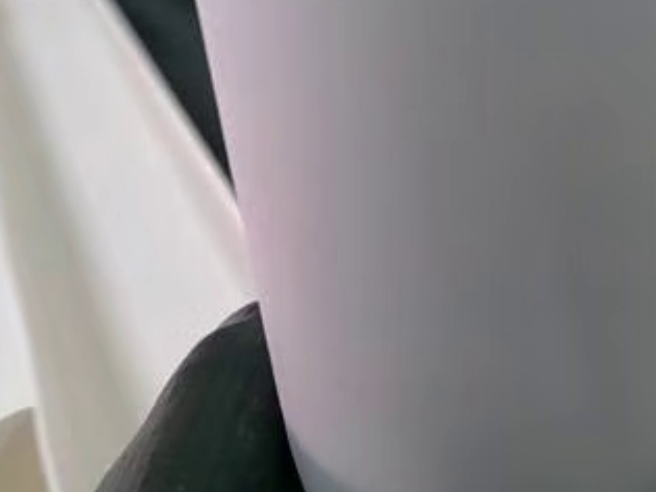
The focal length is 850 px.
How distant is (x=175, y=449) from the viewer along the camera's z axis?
0.206 feet

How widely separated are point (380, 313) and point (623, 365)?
1.7 centimetres

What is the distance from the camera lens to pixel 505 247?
0.170 feet

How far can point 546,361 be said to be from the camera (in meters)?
0.054

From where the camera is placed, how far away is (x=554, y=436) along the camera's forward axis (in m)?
0.056

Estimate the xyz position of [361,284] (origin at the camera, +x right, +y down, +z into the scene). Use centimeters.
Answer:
(0.2, 0.2, 5.5)

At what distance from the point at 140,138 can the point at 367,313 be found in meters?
0.223

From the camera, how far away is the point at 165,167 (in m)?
0.251

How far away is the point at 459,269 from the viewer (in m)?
0.053

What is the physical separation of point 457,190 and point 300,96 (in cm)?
1.1

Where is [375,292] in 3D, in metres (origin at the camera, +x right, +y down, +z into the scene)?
(0.003, 0.003, 0.055)

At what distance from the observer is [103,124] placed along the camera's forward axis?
11.01 inches

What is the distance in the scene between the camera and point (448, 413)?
0.185 ft

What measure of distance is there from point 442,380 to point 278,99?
21mm

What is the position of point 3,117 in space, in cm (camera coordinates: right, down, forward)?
(-11.2, -4.5, 30.5)

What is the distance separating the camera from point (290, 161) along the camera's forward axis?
0.181ft
